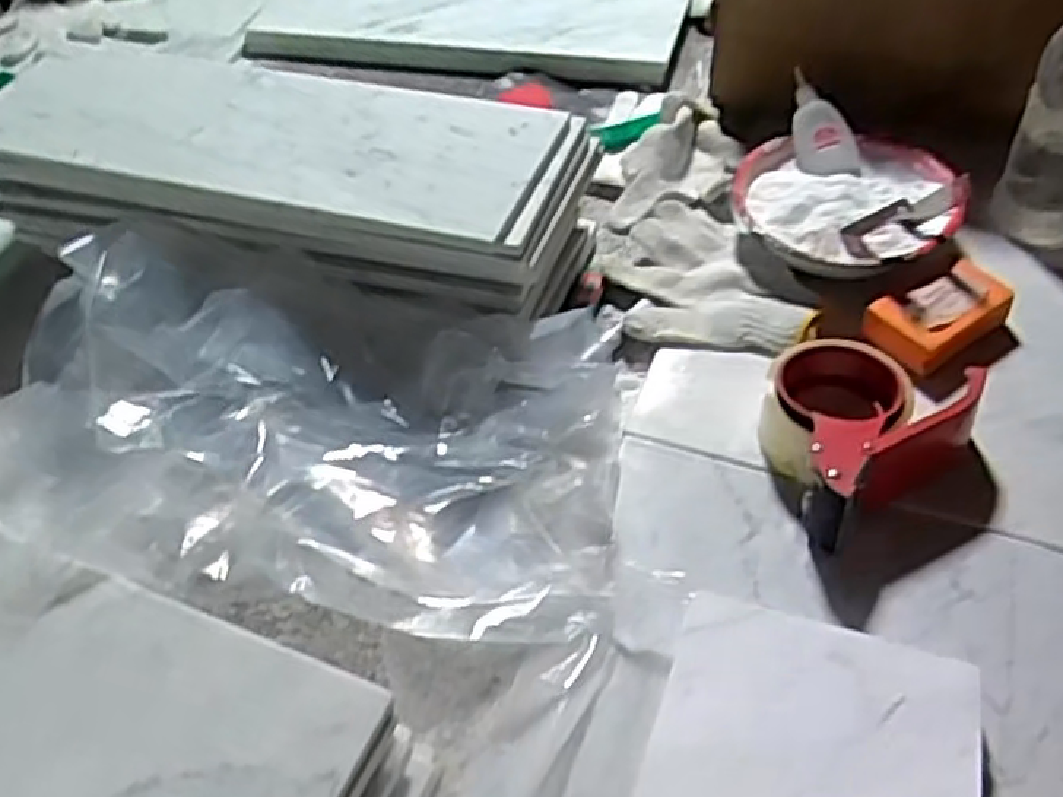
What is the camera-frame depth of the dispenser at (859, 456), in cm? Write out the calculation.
Opposite edges: (758, 422), (974, 422)
Physical size across the view ≈ 13.9 cm
Apparent size = 974 − 758 = 216 px
Focal length ≈ 990 px
Depth = focal length × physical size / apparent size = 990 × 13.9 / 216 = 63.7 cm
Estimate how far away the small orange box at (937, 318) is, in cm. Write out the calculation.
Opposite edges: (883, 350), (992, 275)
Physical size across the view ≈ 9.5 cm
Apparent size = √((992 − 883)² + (350 − 275)²) = 132 px
Depth = focal length × physical size / apparent size = 990 × 9.5 / 132 = 71.2 cm
